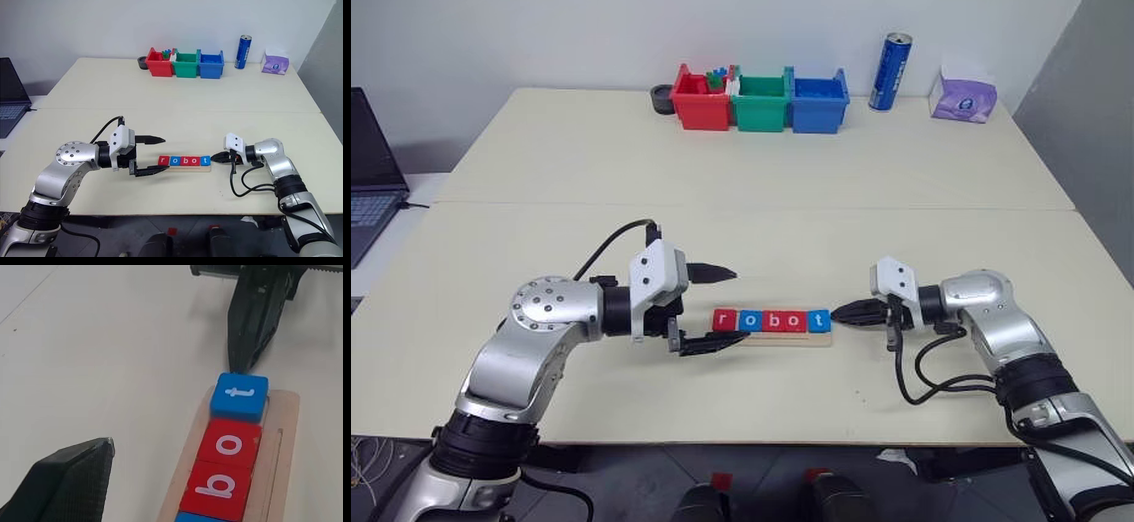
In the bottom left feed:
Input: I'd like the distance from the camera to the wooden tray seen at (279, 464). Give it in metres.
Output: 0.203 m
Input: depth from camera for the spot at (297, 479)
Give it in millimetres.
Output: 199 mm
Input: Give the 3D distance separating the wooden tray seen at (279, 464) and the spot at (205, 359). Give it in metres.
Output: 0.105 m
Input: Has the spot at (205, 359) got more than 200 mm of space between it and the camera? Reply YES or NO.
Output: YES
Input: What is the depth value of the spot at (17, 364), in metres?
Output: 0.317 m
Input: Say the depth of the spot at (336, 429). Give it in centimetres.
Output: 21.7 cm
